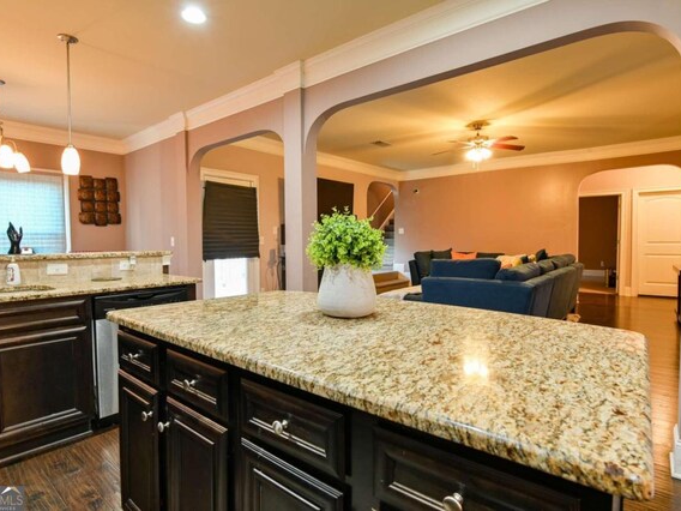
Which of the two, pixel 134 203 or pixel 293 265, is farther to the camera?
pixel 134 203

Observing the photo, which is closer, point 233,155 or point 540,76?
point 540,76

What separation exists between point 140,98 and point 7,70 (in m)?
1.11

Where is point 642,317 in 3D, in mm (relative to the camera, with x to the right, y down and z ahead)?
(4486, 920, 5725)

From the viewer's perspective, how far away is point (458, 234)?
7.94 metres

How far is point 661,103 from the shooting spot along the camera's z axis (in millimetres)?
4359

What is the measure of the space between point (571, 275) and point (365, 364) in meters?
4.82

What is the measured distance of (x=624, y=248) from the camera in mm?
7885

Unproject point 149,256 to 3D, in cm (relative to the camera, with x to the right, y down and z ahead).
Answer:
(-173, 0, 337)

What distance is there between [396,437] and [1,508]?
2191 mm

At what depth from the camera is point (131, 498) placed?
5.08ft

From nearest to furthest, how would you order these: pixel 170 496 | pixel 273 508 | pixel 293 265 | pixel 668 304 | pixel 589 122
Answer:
pixel 273 508, pixel 170 496, pixel 293 265, pixel 589 122, pixel 668 304

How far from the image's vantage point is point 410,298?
4.85 m

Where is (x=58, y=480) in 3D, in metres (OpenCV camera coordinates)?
(-1.49, 1.19, 1.96)

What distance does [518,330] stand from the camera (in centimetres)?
128

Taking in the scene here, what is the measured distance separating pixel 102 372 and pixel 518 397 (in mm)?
2593

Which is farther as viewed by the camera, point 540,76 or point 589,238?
point 589,238

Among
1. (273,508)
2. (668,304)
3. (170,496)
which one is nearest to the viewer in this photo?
(273,508)

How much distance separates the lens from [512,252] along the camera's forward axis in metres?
7.28

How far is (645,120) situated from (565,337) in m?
5.35

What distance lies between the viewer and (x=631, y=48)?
10.1ft

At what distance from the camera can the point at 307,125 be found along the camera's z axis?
336 centimetres

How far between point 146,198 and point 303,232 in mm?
3295
